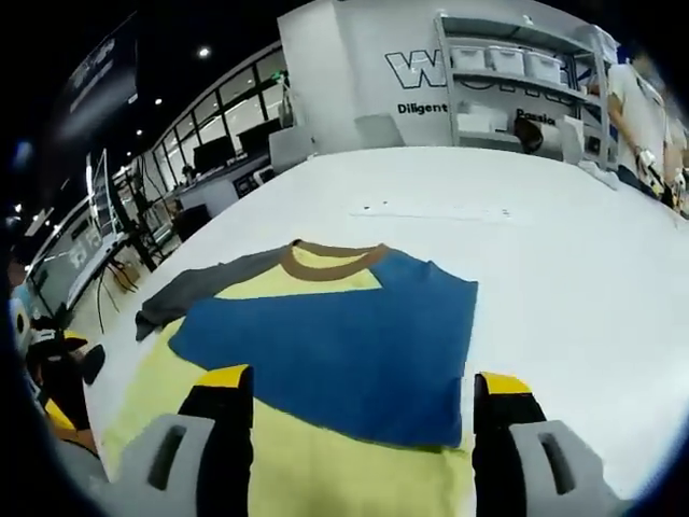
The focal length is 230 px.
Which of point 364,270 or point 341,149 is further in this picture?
point 341,149

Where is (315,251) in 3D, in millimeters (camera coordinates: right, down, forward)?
(-52, -24, 286)

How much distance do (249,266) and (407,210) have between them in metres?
0.252

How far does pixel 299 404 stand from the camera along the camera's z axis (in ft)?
0.453

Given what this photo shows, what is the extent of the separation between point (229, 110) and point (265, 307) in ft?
14.499

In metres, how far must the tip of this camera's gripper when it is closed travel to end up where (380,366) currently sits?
0.028

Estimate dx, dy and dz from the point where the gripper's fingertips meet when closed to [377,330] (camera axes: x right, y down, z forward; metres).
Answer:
(0.005, -0.007, 0.050)

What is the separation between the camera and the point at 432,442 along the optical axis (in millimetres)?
101

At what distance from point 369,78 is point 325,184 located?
222.3 cm

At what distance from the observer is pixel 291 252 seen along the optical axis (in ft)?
0.953

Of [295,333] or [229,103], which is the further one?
[229,103]

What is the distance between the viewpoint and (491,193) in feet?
1.159

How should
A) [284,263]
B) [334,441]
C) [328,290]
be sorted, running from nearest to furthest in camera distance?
[334,441] < [328,290] < [284,263]

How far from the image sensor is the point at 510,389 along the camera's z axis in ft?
0.249

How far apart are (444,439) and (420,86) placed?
8.639ft

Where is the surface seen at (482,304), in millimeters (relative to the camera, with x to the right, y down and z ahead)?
(112, 30, 179)

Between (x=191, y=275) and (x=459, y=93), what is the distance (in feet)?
8.399

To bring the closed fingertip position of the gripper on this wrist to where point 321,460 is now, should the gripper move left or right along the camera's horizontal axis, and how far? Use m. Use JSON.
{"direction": "left", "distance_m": 0.034}

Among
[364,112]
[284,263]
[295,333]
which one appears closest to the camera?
[295,333]

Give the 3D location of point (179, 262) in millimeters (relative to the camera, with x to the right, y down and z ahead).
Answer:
(-393, -17, 391)

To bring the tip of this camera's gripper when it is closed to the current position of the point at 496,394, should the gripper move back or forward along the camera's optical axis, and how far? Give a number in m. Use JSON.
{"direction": "back", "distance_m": 0.052}

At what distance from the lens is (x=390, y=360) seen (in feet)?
0.506

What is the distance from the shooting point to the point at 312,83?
1761mm

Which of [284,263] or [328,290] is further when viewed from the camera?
[284,263]

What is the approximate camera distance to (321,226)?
352 millimetres

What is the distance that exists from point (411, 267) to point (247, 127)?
13.513ft

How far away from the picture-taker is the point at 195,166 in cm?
192.5
